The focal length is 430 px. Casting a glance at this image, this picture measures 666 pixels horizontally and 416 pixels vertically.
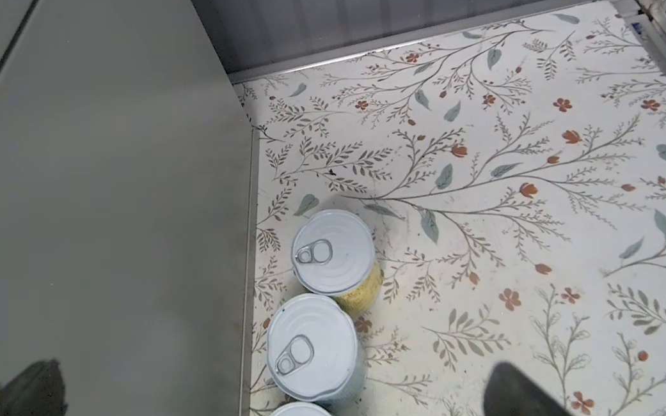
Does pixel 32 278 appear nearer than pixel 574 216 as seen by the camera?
Yes

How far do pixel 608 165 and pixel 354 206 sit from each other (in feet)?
0.80

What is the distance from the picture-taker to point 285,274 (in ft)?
1.50

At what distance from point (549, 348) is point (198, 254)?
29.0 centimetres

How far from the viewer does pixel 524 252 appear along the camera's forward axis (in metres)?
0.43

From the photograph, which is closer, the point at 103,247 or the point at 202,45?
the point at 103,247

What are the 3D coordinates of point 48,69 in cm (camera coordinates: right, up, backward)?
(-13.5, 6.1, -18.1)

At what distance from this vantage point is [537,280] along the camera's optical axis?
0.41m

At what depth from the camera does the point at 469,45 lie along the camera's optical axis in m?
0.55

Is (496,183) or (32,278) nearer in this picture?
(32,278)

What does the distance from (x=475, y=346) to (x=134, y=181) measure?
305mm

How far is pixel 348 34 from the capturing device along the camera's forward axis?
1.978 ft

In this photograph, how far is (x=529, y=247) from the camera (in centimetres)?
42.9

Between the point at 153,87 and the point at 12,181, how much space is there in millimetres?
140

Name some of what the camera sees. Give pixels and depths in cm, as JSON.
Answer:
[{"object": "floral floor", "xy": [613, 232], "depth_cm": 42.3}]

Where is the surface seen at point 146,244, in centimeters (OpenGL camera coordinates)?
(-11.8, -2.1, -26.1)

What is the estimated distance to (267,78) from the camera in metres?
0.59

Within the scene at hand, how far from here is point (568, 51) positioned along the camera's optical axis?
519 mm
